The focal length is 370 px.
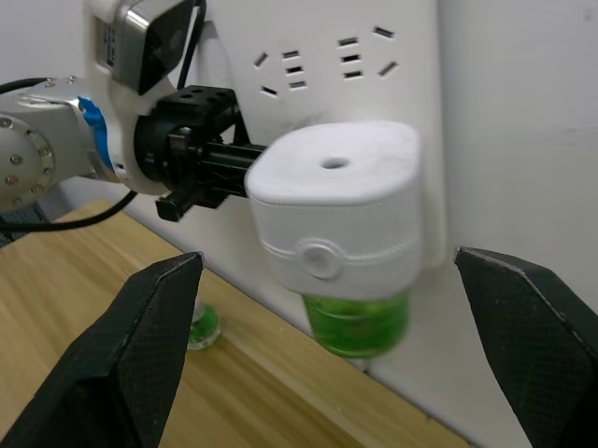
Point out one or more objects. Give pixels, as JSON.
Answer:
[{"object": "heater", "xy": [336, 210]}]

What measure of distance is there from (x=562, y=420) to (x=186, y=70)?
0.277m

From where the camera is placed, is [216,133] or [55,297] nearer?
[216,133]

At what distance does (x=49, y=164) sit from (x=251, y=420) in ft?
0.872

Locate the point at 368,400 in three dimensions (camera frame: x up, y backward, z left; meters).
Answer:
(-0.159, -0.336, -0.064)

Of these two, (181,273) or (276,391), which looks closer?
(181,273)

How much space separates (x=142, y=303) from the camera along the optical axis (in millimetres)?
68

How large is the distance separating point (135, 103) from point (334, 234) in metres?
0.134

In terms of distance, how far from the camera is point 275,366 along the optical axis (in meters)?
0.370

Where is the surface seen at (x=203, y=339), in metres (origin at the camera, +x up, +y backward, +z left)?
(-0.112, -0.366, 0.096)

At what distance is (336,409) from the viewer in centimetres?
33.4

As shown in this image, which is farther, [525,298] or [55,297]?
[55,297]

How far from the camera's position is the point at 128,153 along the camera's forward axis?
0.624 feet

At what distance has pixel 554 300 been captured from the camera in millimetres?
66

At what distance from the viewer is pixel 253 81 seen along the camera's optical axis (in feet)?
0.574

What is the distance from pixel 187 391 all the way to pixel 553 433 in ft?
1.158

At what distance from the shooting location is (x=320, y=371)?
1.190 ft

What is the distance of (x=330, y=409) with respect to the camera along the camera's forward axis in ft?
1.096
